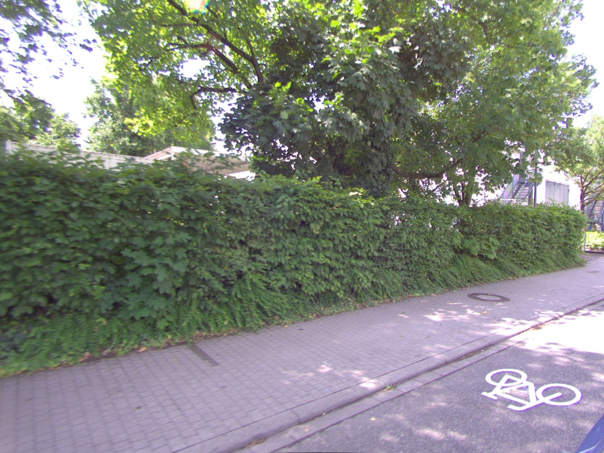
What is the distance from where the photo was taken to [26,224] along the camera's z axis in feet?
12.2

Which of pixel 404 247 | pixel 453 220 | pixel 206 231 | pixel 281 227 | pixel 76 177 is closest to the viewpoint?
pixel 76 177

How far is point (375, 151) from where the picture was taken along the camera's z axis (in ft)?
31.7

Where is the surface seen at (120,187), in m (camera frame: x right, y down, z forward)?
(-1.93, -0.41, 4.09)

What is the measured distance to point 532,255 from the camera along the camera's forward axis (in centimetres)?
1066

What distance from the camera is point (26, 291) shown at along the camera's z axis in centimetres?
374

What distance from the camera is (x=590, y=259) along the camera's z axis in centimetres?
1461

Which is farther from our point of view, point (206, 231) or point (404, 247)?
point (404, 247)

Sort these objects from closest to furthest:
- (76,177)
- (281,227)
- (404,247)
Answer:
(76,177) < (281,227) < (404,247)

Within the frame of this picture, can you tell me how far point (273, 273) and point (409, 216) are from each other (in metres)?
3.15

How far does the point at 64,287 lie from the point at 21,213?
804mm

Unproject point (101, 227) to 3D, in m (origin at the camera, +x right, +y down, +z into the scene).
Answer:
(-2.14, 0.01, 4.14)

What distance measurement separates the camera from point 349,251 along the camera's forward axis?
622cm

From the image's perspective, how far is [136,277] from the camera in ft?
13.8

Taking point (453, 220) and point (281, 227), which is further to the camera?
point (453, 220)

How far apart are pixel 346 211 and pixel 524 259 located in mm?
7280

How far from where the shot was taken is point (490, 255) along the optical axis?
362 inches

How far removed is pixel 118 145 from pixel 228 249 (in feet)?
95.6

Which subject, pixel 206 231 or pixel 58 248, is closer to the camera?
pixel 58 248

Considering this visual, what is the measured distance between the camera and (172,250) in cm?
445

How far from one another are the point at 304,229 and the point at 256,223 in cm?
79

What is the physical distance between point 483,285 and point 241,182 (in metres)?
6.05

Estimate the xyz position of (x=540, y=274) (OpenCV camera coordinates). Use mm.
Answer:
(6679, 1287, 10170)
